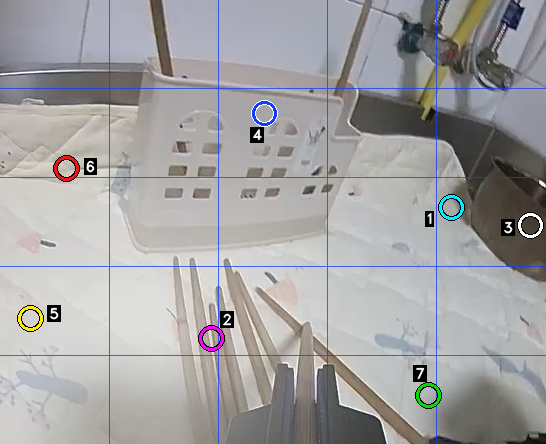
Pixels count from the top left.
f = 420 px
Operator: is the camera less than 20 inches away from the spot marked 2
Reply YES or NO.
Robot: YES.
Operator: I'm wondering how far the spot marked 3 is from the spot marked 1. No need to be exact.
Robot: 6 inches.
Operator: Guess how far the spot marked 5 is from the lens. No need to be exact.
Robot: 10 inches.
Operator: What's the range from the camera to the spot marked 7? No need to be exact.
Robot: 11 inches.
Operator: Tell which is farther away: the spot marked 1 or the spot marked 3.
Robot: The spot marked 1.
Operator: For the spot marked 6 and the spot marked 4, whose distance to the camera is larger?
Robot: The spot marked 6.
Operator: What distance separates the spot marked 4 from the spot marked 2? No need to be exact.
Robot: 6 inches.
